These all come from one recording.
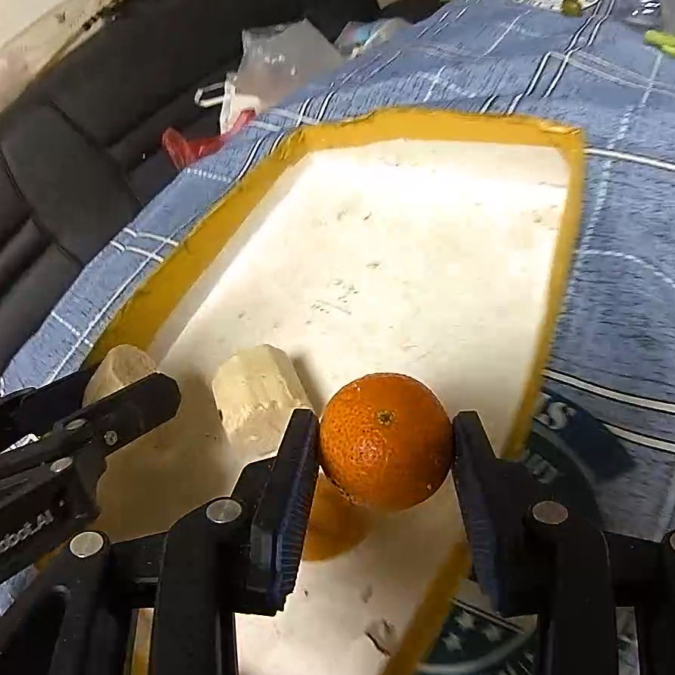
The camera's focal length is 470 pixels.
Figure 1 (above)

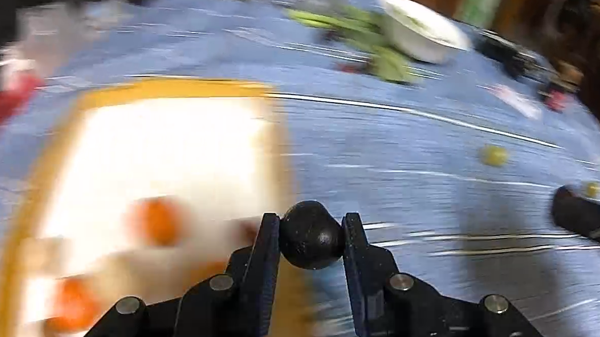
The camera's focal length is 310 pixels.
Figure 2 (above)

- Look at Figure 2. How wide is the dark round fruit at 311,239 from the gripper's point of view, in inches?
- 1.0 in
